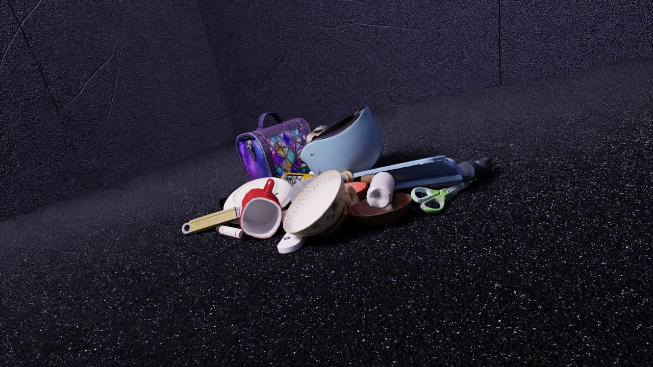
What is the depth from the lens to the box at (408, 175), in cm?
95.0
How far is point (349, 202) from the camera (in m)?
0.92
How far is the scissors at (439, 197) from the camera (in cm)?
87.6
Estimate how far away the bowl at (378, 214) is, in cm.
85.6
